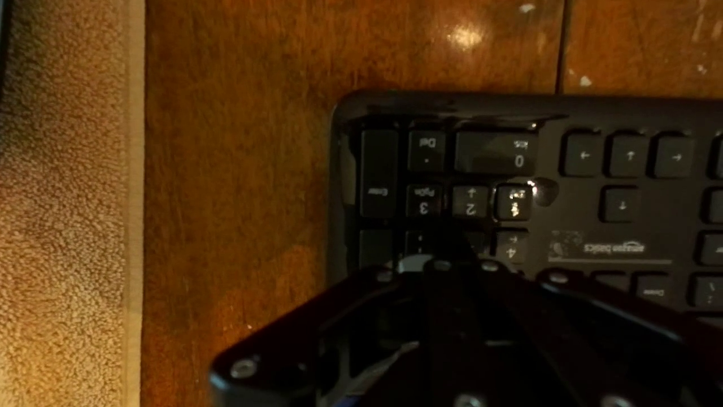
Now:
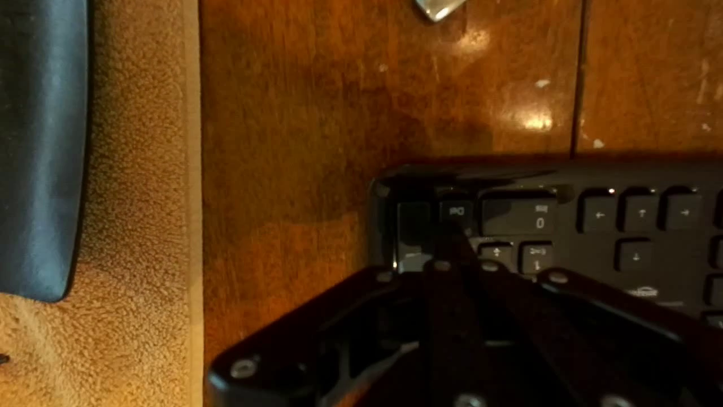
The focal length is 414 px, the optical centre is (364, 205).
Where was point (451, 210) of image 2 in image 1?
[421, 141]
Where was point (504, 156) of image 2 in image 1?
[483, 89]
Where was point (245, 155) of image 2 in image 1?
[195, 73]
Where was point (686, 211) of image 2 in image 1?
[677, 156]
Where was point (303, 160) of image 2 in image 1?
[260, 82]
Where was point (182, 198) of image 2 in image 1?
[121, 117]
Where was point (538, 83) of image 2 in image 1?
[522, 8]
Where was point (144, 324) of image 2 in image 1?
[73, 263]
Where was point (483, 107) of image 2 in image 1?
[462, 32]
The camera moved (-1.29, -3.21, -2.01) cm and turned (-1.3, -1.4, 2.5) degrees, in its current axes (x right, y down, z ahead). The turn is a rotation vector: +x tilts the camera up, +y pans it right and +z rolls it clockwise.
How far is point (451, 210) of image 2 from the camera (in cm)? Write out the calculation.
In image 1: (421, 141)
Lens distortion: small
Without the rotation = (421, 141) rotated by (1.3, 1.4, -2.5) degrees = (429, 128)
Parallax in y = 128 − 210 = -82 px
Pixels from centre = 128 − 205 = -77 px
Depth = (focal length × move down − pixels from centre × move ahead) ÷ parallax = (414 × (-3.21) − (-77) × (-2.01)) ÷ (-82) = (-1328.94 − 154.77) ÷ (-82) = -1483.71 ÷ (-82) = 18.1 cm
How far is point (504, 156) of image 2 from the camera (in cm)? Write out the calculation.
In image 1: (483, 89)
Lens distortion: small
Without the rotation = (483, 89) rotated by (1.3, 1.4, -2.5) degrees = (489, 73)
Parallax in y = 73 − 156 = -83 px
Pixels from centre = 73 − 205 = -132 px
Depth = (focal length × move down − pixels from centre × move ahead) ÷ parallax = (414 × (-3.21) − (-132) × (-2.01)) ÷ (-83) = (-1328.94 − 265.32) ÷ (-83) = -1594.26 ÷ (-83) = 19.2 cm
